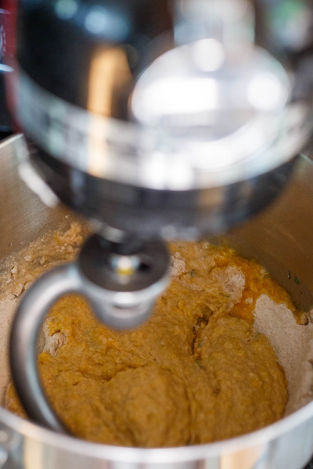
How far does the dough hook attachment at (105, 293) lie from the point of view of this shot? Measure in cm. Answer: 32.2 cm
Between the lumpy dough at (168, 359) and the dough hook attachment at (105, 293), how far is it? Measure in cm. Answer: 15.4 cm
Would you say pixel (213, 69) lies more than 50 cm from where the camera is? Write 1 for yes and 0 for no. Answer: 0
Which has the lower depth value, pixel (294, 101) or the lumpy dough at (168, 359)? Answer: pixel (294, 101)
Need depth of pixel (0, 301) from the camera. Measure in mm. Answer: 492 mm
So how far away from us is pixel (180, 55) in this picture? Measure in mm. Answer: 274 mm
